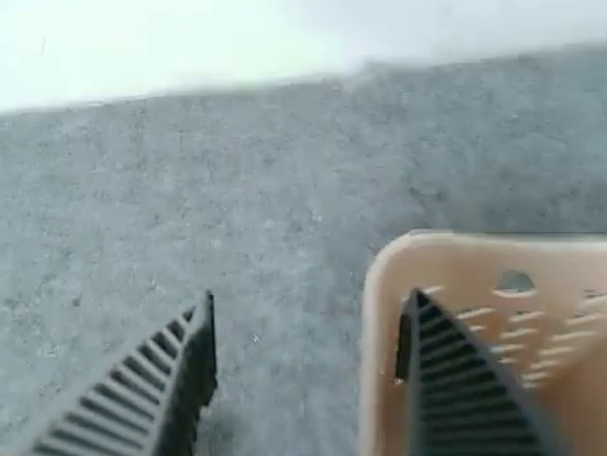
The Euclidean distance from the spot at pixel x=472, y=27 to the grey tabletop at x=48, y=235 measures 26.0 centimetres.
In terms of distance to the camera, between the spot at pixel x=231, y=453 and the spot at pixel x=573, y=45 the larger belongs to the spot at pixel x=573, y=45.
The camera's distance to the grey tabletop at x=48, y=235 comes out to 32.6 centimetres.
The photo places the spot at pixel x=68, y=275 at a depth of 31.6 centimetres.
